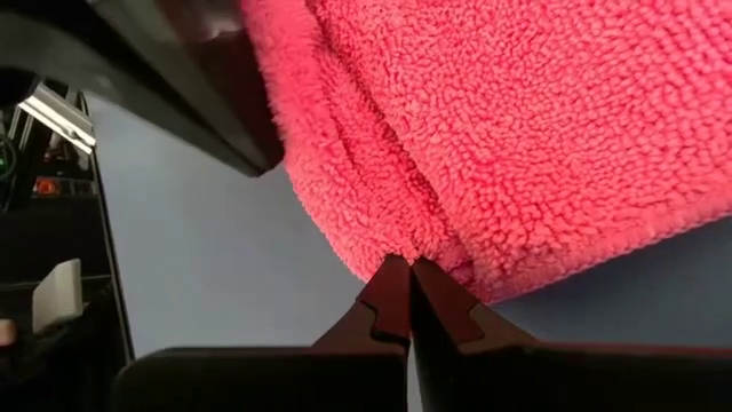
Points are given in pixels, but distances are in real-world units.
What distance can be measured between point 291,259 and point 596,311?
10.9 cm

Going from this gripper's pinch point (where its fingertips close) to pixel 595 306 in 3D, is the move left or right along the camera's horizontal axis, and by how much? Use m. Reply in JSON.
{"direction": "right", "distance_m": 0.046}

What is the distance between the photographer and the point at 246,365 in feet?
0.111

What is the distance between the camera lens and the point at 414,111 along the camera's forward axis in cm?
11.3

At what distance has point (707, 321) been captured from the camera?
80 millimetres

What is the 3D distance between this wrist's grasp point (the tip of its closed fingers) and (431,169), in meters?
0.031

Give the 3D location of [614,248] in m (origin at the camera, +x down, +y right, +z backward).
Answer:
(0.010, 0.059, -0.087)

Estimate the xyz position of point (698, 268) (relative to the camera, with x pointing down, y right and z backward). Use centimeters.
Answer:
(1.3, 7.3, -8.1)

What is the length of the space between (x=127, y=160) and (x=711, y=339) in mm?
294

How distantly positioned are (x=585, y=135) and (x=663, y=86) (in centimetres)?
1.9

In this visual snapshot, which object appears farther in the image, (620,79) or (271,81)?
(271,81)

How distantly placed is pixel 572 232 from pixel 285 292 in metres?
0.110

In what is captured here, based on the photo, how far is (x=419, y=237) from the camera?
10.8cm

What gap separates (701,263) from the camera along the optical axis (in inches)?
3.17

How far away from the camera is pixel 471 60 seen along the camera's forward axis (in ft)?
0.357

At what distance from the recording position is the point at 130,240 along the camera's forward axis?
0.239 m

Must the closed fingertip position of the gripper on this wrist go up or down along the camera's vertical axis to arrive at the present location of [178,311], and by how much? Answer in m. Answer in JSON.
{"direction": "down", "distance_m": 0.039}

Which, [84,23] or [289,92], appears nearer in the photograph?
[84,23]

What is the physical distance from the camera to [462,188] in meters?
0.105

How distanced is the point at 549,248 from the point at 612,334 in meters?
0.025

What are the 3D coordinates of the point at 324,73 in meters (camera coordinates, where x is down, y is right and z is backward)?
(-0.045, -0.015, -0.123)

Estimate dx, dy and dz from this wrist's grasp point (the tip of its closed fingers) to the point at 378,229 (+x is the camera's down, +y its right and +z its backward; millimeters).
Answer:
(-12, -8, -2)

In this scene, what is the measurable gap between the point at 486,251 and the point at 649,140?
46 millimetres

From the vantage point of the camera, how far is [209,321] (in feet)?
0.611

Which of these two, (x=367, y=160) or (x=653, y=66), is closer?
(x=653, y=66)
